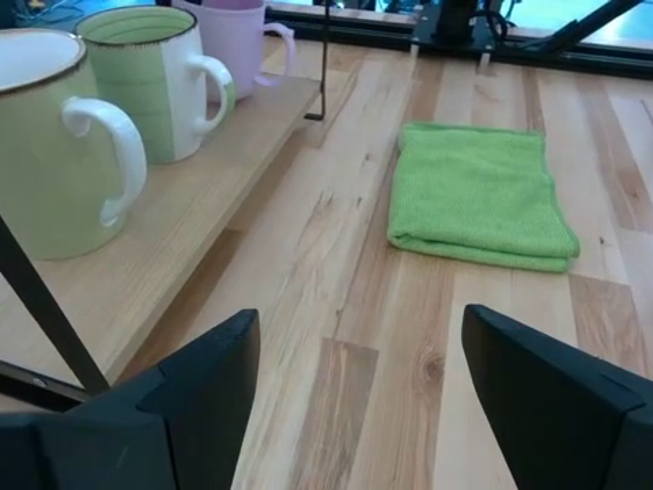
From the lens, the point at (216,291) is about 0.34 metres away.
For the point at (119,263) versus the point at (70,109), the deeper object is the point at (119,263).
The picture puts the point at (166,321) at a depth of 0.31 metres.
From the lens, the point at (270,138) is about 0.42 metres away.
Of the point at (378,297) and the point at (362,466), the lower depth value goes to the point at (362,466).
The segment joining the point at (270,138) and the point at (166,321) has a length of 0.20 metres.
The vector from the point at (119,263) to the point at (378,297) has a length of 0.19 metres.
